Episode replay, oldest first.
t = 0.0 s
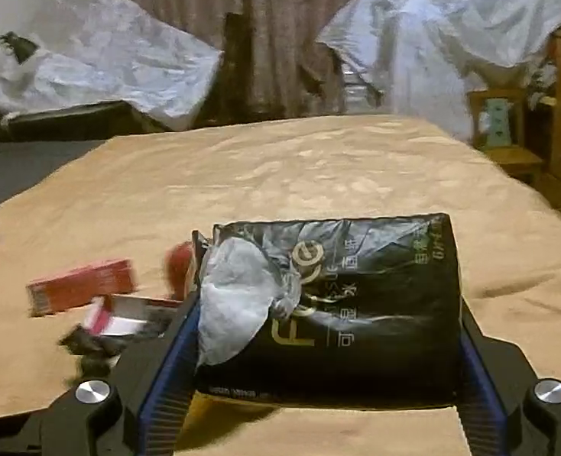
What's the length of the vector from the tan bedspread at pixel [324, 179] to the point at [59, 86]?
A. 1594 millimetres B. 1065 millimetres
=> A. 1594 millimetres
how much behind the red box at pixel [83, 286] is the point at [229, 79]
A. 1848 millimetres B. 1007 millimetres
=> A. 1848 millimetres
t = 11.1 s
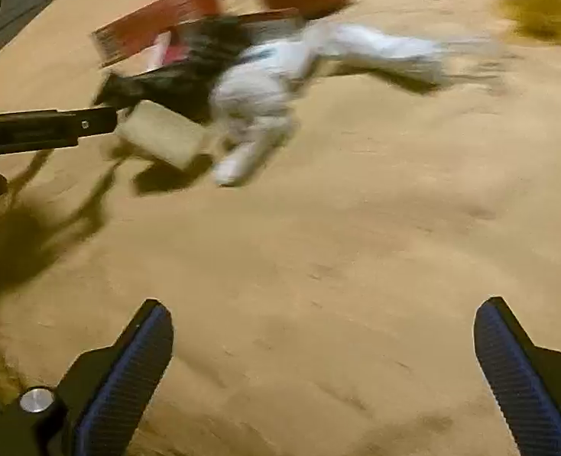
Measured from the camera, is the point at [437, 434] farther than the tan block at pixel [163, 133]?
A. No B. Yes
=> A. No
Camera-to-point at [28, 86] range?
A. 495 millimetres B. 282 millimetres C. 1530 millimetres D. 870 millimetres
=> A. 495 millimetres
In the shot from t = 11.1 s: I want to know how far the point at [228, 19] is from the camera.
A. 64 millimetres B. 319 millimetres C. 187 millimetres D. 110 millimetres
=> B. 319 millimetres
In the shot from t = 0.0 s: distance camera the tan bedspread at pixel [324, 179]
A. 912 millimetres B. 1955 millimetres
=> A. 912 millimetres
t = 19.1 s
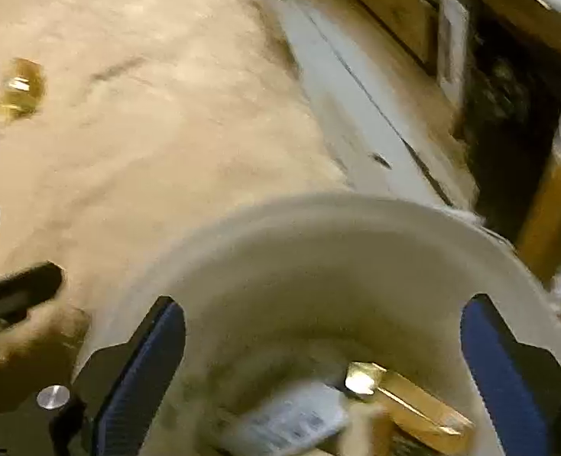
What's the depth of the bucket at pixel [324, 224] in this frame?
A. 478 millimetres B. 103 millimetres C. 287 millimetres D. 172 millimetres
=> C. 287 millimetres
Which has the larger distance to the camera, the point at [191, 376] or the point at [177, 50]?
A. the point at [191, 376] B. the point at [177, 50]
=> B. the point at [177, 50]
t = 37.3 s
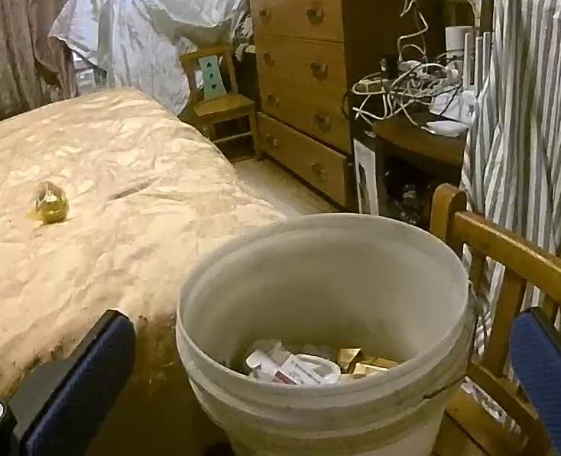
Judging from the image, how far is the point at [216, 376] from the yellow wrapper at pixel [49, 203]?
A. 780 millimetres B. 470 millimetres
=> B. 470 millimetres
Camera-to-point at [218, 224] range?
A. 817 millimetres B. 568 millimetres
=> B. 568 millimetres
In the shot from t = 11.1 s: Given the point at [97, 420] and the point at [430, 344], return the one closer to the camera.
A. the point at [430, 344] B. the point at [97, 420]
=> B. the point at [97, 420]
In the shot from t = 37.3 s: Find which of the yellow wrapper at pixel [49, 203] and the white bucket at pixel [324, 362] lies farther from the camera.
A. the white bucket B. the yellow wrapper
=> B. the yellow wrapper
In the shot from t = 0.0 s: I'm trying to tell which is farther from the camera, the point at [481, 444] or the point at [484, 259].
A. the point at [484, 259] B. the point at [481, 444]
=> A. the point at [484, 259]
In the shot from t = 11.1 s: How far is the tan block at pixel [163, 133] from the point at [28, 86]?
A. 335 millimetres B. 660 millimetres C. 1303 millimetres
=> A. 335 millimetres
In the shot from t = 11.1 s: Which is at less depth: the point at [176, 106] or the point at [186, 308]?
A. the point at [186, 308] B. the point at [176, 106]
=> A. the point at [186, 308]
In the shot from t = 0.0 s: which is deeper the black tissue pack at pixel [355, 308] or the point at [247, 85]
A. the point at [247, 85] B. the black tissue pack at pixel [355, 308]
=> A. the point at [247, 85]
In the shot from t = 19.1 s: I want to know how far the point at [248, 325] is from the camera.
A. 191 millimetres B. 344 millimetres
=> B. 344 millimetres
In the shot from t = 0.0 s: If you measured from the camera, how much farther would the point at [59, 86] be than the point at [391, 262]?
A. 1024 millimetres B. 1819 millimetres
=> B. 1819 millimetres
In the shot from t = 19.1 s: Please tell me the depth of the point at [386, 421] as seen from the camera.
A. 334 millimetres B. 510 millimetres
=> A. 334 millimetres
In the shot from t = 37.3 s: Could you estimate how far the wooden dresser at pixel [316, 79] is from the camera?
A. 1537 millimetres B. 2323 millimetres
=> A. 1537 millimetres
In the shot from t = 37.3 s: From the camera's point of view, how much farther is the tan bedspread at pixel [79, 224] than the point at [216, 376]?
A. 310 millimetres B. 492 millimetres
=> A. 310 millimetres
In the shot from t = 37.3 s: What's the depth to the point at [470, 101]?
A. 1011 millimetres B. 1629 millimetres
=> A. 1011 millimetres
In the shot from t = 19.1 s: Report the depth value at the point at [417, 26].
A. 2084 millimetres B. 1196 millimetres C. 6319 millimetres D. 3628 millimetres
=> B. 1196 millimetres
